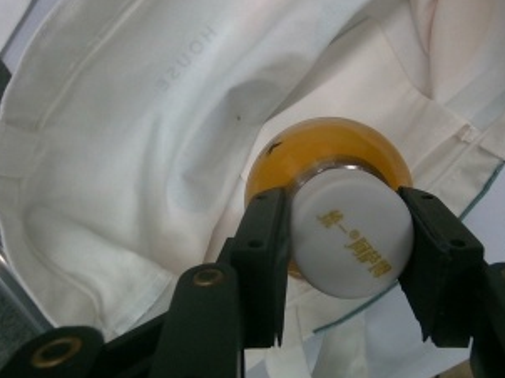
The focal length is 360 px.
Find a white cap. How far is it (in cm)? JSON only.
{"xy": [350, 218], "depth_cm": 8.9}
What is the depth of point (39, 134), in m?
0.189
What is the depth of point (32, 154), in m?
0.188
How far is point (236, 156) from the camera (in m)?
0.279
